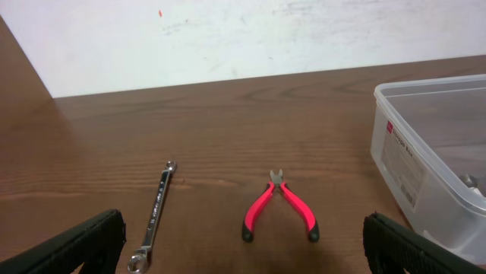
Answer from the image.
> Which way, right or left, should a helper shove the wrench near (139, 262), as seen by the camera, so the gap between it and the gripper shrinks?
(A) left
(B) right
B
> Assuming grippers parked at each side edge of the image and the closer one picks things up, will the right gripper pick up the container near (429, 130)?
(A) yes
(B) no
A
